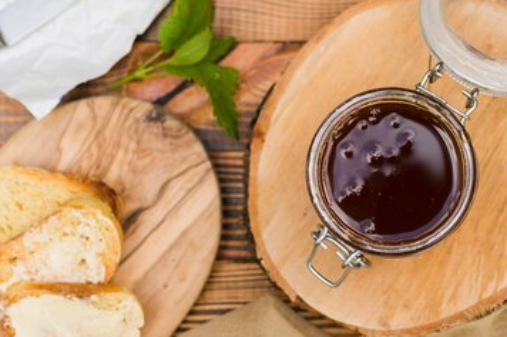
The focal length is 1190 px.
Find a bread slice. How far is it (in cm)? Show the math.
Pixel: (73, 323)
Edge pixels: (0, 316), (140, 330)
Apparent size = sqrt((140 - 0)^2 + (330 - 316)^2) = 141 px
Actual size ≈ 8.3 cm
Depth = focal length * actual size / apparent size = 1190 * 8.3 / 141 = 70.0 cm
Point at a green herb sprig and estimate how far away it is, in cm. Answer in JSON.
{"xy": [192, 49], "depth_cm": 73.1}
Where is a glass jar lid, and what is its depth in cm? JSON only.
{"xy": [482, 59], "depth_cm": 65.5}
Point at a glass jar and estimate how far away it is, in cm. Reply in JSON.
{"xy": [423, 134], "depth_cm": 66.2}
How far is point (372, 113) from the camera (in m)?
0.66
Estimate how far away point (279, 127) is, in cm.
68.8
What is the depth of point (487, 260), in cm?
68.5
